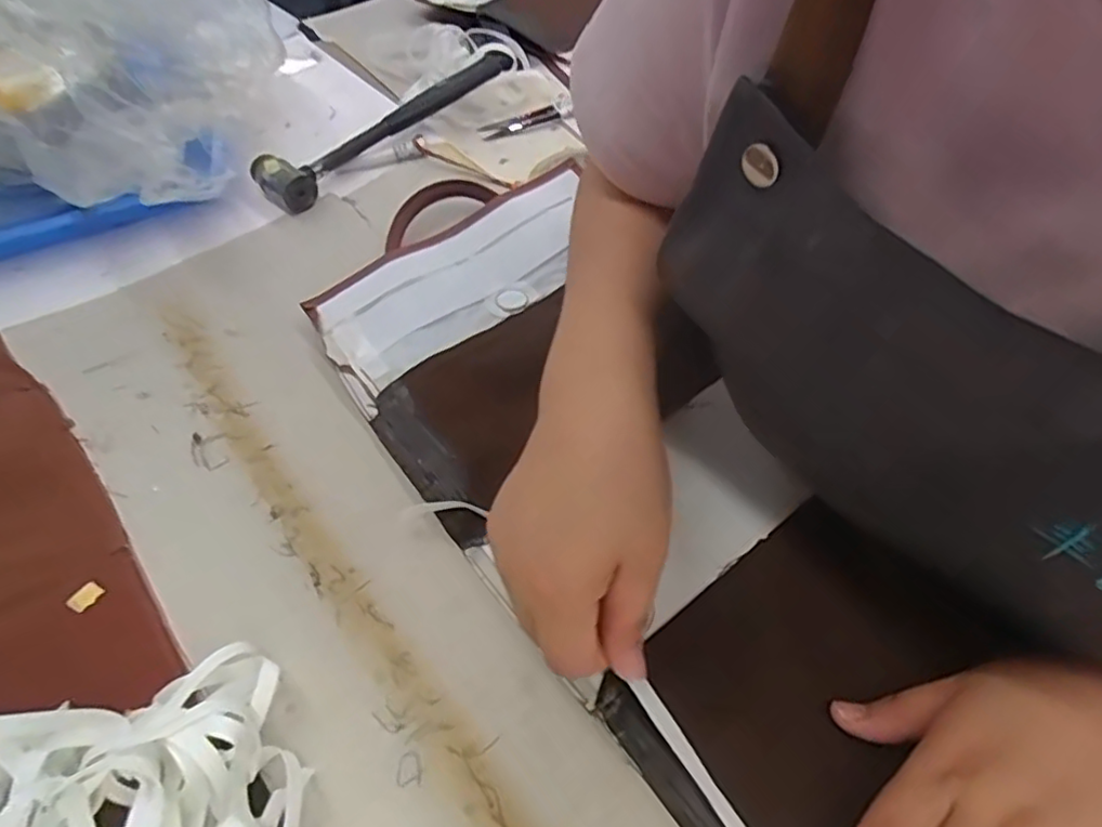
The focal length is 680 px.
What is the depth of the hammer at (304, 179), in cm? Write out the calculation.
Edges: (255, 181), (514, 61)
True size across the view: about 25.1 cm
Apparent size = sqrt((514 - 255)^2 + (181 - 61)^2) = 285 px
Distance from the camera = focal length * true size / apparent size = 680 * 25.1 / 285 = 59.9 cm
